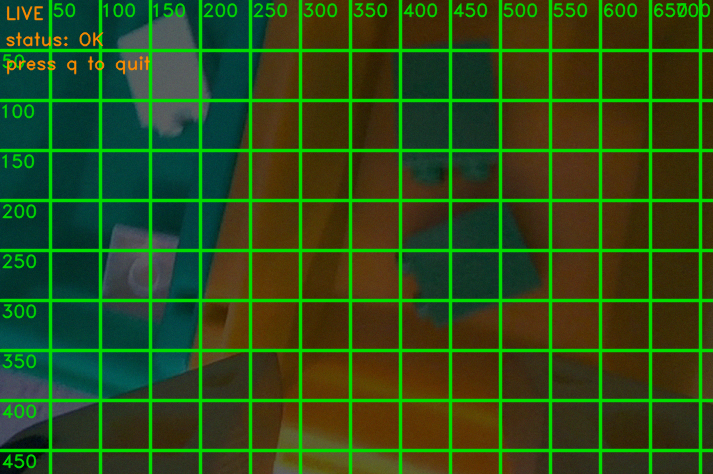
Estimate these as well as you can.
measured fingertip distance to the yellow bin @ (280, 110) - 2.9in
